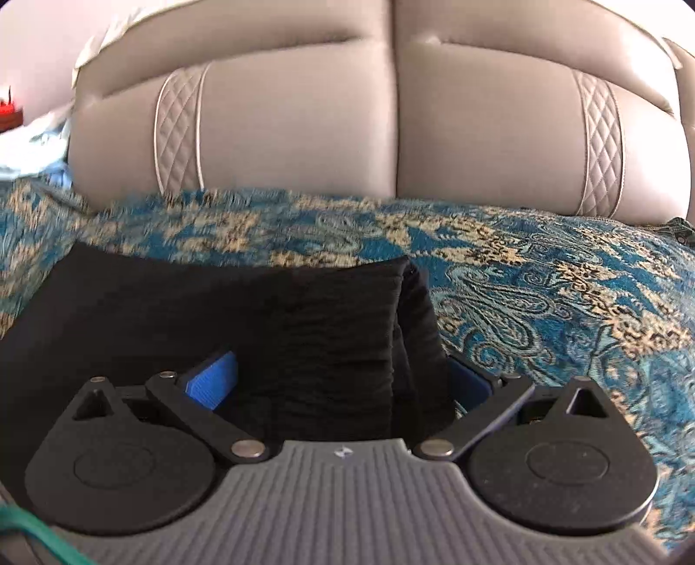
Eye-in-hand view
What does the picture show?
A gripper is in front of a black cloth on a bed with a blue patterned cover and a padded headboard.

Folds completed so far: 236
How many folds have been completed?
So far, 236 folds have been completed.

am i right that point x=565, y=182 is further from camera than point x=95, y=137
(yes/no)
no

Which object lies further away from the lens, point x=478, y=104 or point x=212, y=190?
point x=212, y=190

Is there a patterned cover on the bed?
Yes, the bed has a blue and beige patterned cover.

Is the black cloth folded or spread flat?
Folded, with some creases

